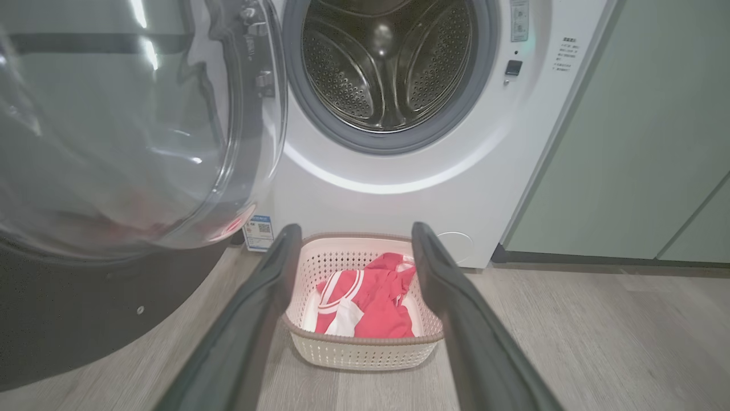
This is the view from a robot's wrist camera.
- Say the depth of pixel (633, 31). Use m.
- 0.415 m
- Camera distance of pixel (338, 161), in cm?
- 58.0 cm
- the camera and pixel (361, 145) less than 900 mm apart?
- Yes
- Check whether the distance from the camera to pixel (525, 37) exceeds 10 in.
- Yes
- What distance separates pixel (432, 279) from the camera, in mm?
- 82 mm
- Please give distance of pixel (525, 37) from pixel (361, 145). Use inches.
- 12.7 in
